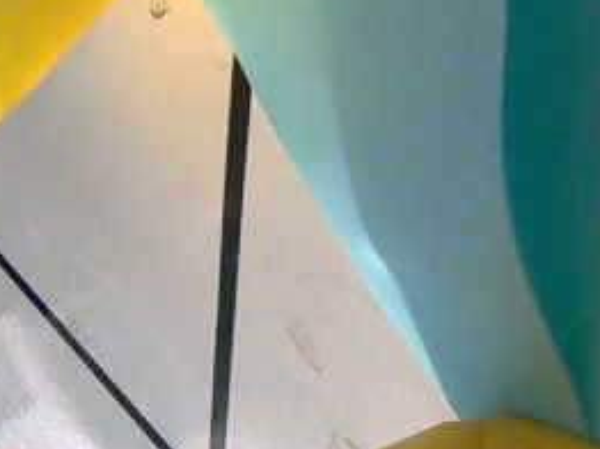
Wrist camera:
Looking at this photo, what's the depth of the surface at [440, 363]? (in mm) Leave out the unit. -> 98
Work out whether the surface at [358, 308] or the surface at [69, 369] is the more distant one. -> surface at [69, 369]
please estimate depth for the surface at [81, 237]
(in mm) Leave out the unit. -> 164
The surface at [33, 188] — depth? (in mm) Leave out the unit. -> 174
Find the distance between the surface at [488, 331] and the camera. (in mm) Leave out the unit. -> 90
